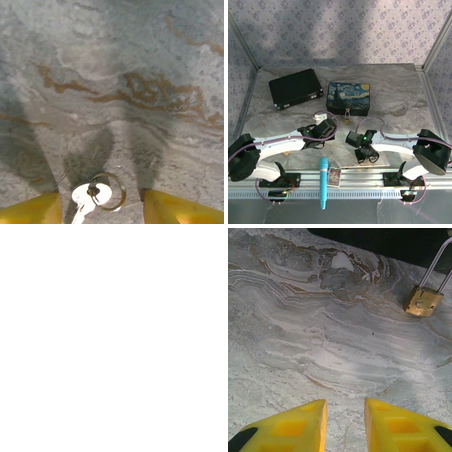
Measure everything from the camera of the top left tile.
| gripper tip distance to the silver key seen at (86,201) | 0.3 inches |
